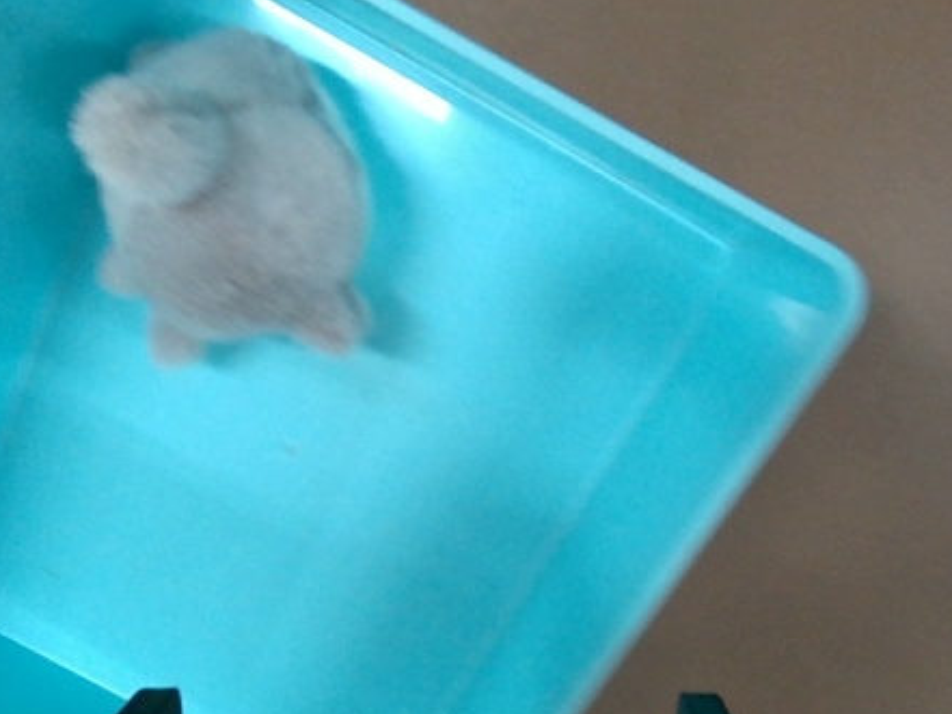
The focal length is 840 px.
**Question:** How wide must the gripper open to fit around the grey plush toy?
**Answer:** 0.082 metres

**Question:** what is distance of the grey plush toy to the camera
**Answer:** 0.249 metres

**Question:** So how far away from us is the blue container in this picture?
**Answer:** 0.344 metres

